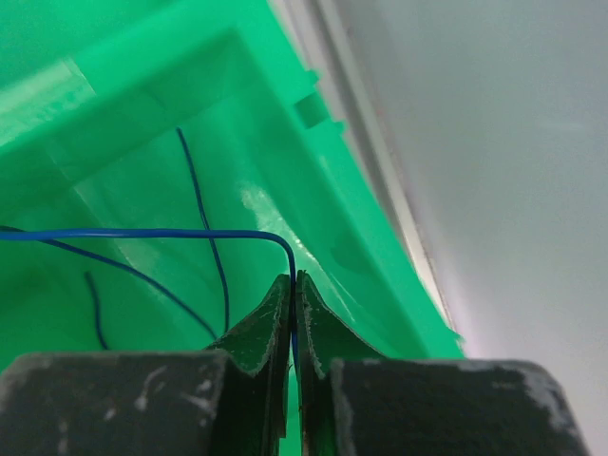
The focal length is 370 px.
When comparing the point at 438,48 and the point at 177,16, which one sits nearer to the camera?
the point at 177,16

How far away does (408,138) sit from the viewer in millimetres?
205

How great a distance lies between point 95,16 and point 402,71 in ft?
0.459

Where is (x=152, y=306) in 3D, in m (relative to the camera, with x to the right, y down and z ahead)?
(-0.069, 0.034, 0.169)

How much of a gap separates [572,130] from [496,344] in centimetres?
14.9

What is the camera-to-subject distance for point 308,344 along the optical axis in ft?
0.269

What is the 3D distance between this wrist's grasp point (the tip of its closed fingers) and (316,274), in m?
0.040

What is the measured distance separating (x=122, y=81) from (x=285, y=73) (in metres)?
0.039

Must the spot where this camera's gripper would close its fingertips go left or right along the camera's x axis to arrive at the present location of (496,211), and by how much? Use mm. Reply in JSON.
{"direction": "right", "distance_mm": 93}

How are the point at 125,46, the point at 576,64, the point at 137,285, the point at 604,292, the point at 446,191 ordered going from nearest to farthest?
1. the point at 125,46
2. the point at 576,64
3. the point at 604,292
4. the point at 137,285
5. the point at 446,191

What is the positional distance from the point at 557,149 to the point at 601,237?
3.6cm

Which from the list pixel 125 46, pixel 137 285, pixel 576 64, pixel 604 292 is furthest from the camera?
pixel 137 285

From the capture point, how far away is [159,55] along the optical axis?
87 millimetres

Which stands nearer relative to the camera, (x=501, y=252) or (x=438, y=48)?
(x=438, y=48)

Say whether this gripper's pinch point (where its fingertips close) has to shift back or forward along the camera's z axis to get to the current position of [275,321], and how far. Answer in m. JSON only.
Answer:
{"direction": "back", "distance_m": 0.054}

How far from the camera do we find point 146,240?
0.540ft

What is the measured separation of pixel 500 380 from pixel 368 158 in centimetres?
20.2

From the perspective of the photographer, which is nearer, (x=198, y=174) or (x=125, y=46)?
(x=125, y=46)

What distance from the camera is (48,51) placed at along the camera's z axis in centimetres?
15.1

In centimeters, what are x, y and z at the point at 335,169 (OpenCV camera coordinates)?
(0.8, -1.6, 9.8)

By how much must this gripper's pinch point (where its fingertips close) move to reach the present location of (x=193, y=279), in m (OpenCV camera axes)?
(-0.047, 0.002, 0.023)

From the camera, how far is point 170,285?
17.0 cm

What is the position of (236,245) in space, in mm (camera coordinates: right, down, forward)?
(-32, 7, 174)

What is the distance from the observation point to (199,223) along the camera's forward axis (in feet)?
0.552

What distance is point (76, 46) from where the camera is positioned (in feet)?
0.500

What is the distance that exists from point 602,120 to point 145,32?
0.435 ft

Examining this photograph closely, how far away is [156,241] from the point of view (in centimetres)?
16.5
